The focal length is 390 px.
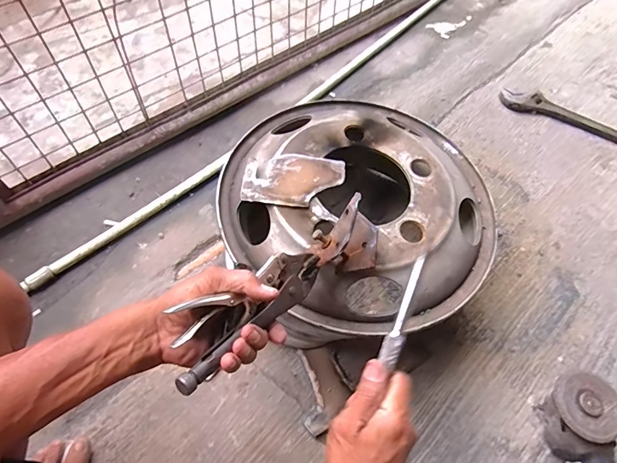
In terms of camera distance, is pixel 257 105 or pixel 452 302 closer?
pixel 452 302

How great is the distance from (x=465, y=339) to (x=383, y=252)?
0.294 metres

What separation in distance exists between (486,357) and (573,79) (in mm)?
882

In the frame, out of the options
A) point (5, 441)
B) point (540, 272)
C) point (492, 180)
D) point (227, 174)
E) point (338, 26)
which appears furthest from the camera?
point (338, 26)

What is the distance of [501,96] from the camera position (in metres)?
1.032

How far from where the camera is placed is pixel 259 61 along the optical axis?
0.966 metres

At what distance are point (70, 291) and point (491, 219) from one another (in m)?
0.746

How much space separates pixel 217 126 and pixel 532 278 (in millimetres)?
760

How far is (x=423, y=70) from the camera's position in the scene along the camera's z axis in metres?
1.073

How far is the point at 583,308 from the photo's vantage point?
0.748m

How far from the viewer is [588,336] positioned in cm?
72.0

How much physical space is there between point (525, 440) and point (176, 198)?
76.2 cm

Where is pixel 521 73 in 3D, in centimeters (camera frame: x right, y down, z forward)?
(59.6, -44.5, 111.3)

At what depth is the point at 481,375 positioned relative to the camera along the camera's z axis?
67.4 cm

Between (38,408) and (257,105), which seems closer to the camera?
(38,408)

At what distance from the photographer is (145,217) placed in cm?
78.0

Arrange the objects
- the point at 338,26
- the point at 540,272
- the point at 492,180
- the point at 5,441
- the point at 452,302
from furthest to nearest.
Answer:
the point at 338,26, the point at 492,180, the point at 540,272, the point at 452,302, the point at 5,441

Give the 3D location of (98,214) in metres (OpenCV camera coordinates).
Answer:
(-0.434, -0.035, 0.789)

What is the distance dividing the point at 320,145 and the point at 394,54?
2.132 ft

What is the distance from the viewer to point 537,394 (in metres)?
0.665

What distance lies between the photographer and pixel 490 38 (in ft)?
3.854

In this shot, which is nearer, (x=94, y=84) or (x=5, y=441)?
(x=5, y=441)

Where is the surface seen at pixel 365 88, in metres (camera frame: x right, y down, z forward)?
(0.150, -0.377, 1.033)
